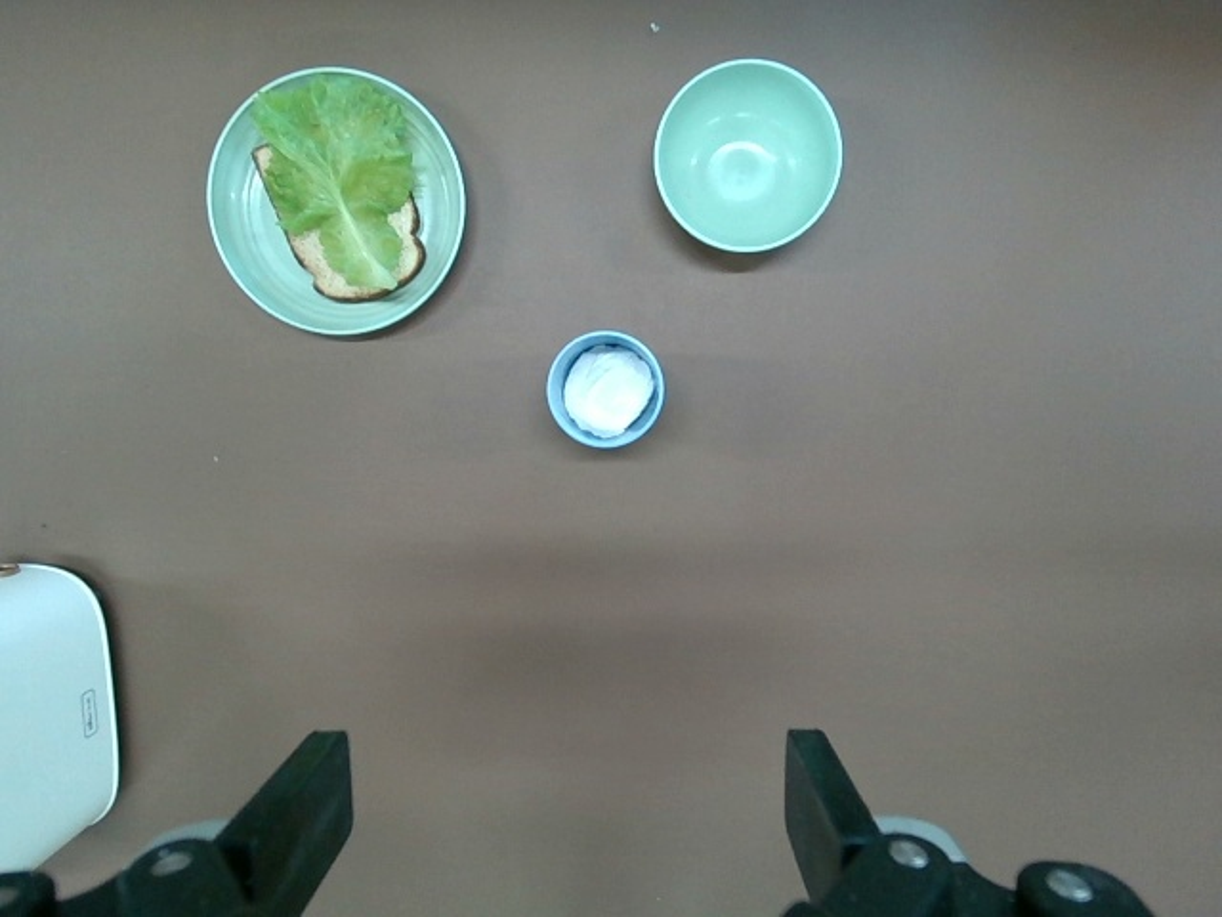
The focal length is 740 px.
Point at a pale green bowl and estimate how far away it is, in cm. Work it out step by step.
Position in the image: (749, 151)
Opposite edges: (747, 60), (747, 251)
Apparent span = 251 - 60 = 191 px
Physical span ~ 13.3 cm
Distance from the camera = focal length * physical span / apparent span = 740 * 13.3 / 191 = 51.5 cm
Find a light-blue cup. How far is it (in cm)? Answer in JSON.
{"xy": [600, 339], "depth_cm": 53.0}
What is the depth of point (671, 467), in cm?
61.0
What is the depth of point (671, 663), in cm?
63.0
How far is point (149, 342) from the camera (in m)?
0.604
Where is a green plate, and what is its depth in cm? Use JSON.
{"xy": [249, 237], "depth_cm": 57.8}
